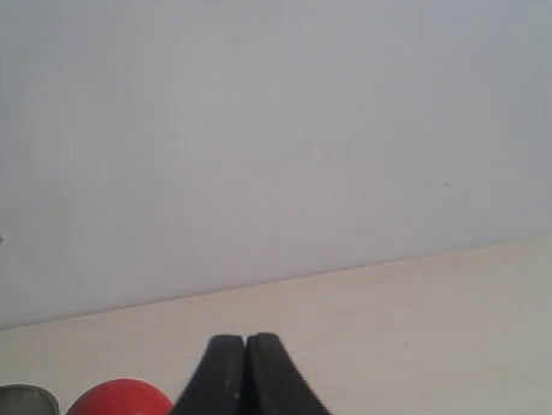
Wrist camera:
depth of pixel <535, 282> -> Estimated at 57.9 cm.
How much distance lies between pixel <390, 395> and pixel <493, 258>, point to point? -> Somewhere around 24.2 cm.
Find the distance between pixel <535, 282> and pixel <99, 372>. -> approx 43.5 cm
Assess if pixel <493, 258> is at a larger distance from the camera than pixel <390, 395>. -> yes
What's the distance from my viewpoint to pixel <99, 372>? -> Approximately 59.0 cm.
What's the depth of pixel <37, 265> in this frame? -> Roughly 71.1 cm from the viewpoint.
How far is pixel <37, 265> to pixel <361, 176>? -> About 40.3 cm apart.
